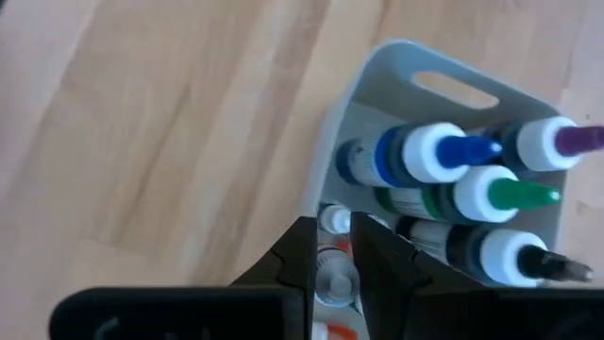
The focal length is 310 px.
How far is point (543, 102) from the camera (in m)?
0.18
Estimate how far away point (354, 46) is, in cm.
23.6
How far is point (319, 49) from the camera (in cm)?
22.9
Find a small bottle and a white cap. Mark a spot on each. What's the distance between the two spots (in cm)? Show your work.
Small bottle: pixel (485, 198), depth: about 14.2 cm
White cap: pixel (542, 159), depth: about 15.3 cm
Offset across the image: about 4.0 cm
Depth offset = 15.3 - 14.2 = 1.1 cm
Distance = sqrt(offset across the image^2 + depth offset^2) = sqrt(4.0^2 + 1.1^2) = 4.1 cm
